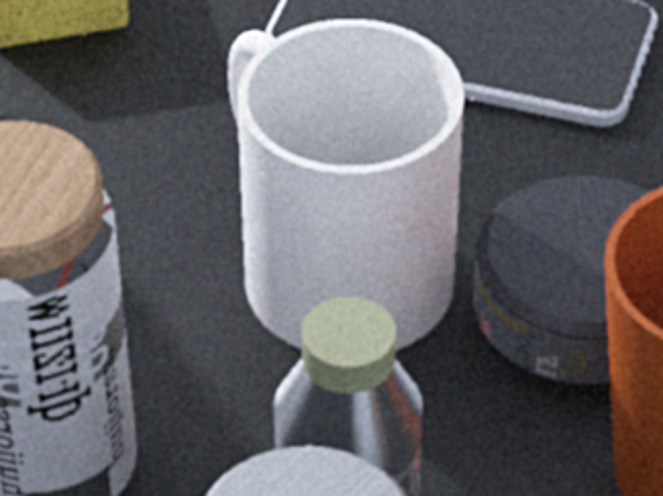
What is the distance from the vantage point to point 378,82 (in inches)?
36.85

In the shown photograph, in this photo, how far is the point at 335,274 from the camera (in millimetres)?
901

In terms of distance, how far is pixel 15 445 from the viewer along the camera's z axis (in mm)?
837

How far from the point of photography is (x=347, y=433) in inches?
30.81

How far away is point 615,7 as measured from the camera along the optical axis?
1062 millimetres

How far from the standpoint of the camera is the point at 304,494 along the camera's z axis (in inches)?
27.79

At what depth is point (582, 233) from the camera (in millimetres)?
931

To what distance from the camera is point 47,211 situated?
0.784m
